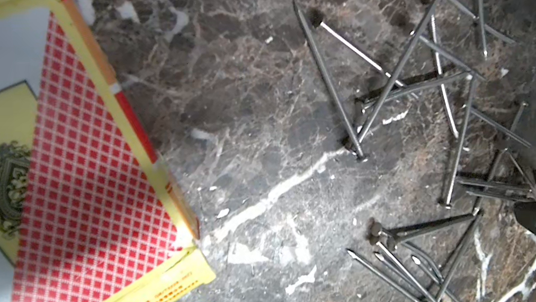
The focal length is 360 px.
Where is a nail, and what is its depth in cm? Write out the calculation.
Pixel: (305, 26)
Edges: (294, 1), (362, 160)
Size in the image = sqrt((362 - 294)**2 + (160 - 1)**2) = 173 px
Actual size ~ 7.5 cm
Depth = focal length * actual size / size in the image = 360 * 7.5 / 173 = 15.6 cm
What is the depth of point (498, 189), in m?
0.24
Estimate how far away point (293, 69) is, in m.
0.16
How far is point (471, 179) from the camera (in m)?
0.22
